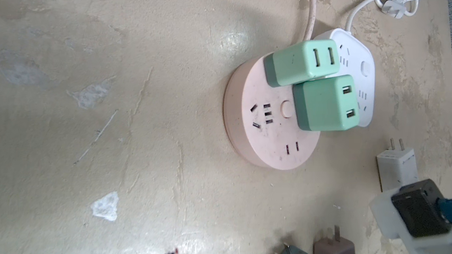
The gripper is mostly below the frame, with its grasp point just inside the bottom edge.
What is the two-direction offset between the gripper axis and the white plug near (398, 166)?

The gripper should go 22.8 centimetres to the right and 12.7 centimetres down.

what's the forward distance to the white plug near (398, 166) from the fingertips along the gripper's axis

18.9 centimetres or so.

